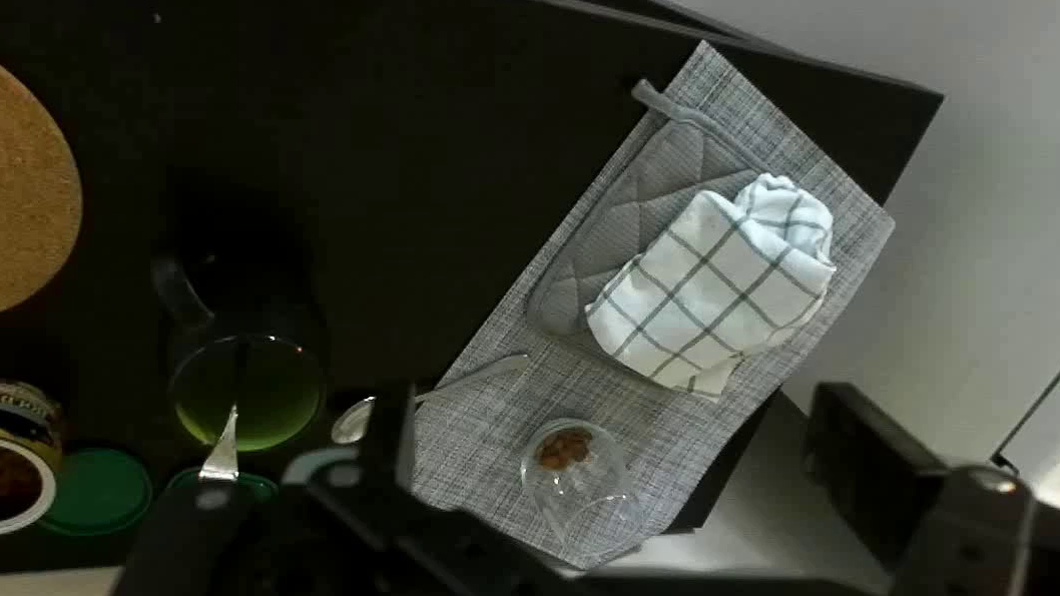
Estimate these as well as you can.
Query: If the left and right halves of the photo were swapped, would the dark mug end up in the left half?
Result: No.
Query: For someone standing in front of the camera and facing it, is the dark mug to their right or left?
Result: Right.
